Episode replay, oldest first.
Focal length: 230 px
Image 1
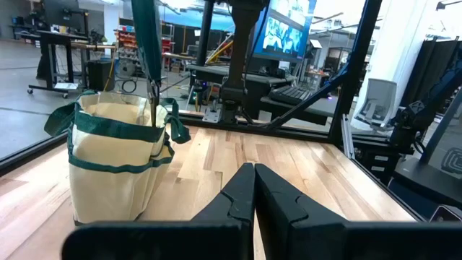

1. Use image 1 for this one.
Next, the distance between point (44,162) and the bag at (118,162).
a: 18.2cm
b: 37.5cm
b
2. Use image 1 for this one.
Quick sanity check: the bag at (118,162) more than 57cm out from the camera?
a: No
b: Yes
a
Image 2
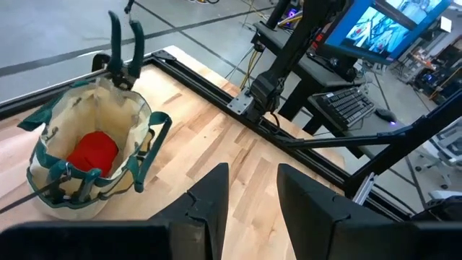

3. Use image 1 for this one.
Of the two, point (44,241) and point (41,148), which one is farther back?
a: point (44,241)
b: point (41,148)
b
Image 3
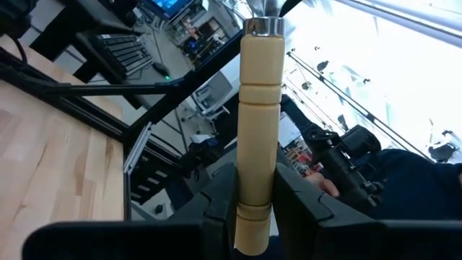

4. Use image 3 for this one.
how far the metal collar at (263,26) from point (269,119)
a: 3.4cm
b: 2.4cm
a
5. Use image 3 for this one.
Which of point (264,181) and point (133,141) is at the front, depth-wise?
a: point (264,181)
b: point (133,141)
a
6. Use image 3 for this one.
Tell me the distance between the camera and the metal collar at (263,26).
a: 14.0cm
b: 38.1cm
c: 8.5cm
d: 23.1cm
c
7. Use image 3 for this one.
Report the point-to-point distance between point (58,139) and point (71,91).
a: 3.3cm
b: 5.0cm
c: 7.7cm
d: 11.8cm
d
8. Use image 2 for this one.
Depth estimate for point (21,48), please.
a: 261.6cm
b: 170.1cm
b
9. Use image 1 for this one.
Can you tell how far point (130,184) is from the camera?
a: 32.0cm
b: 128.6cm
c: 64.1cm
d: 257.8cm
a
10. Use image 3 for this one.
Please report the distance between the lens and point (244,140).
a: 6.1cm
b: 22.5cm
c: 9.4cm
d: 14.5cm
c
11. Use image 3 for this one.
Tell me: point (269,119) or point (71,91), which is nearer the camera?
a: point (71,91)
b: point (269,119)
b
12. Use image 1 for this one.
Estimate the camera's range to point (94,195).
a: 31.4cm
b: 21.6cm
a
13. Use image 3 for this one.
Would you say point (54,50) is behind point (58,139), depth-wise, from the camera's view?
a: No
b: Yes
b
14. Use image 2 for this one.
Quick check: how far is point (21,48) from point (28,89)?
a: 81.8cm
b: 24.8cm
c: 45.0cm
c
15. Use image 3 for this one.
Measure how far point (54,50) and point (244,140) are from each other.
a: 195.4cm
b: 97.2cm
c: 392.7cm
b
